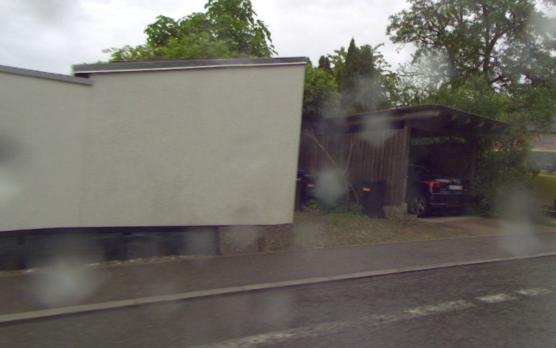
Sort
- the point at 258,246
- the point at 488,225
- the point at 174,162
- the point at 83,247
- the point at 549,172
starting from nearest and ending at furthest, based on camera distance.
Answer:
1. the point at 83,247
2. the point at 174,162
3. the point at 258,246
4. the point at 488,225
5. the point at 549,172

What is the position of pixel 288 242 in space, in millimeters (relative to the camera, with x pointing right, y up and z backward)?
(165, -1017, -7360)

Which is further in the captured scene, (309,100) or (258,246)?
(309,100)

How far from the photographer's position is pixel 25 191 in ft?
19.3

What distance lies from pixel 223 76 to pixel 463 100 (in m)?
8.71

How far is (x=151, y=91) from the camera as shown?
21.2 ft

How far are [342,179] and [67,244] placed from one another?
7022 millimetres

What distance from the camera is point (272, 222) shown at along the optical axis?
7.40 m

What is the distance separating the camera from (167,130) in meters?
6.62

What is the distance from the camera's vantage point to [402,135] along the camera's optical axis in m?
10.9

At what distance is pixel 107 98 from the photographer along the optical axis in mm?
6251

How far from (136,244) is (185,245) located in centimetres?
66

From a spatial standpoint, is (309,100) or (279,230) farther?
(309,100)

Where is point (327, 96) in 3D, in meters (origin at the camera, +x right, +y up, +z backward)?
(1.39, 2.05, -12.93)

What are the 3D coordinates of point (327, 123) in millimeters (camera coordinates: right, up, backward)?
(1389, 1363, -13067)

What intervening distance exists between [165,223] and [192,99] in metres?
1.71

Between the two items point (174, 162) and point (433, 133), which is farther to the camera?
point (433, 133)

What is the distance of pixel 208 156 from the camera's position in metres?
6.92

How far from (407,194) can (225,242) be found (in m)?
6.49

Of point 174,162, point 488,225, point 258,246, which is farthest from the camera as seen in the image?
point 488,225

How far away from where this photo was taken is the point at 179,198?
674 centimetres

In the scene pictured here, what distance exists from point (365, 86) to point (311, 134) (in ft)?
15.5

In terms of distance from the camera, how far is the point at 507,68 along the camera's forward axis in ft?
74.8
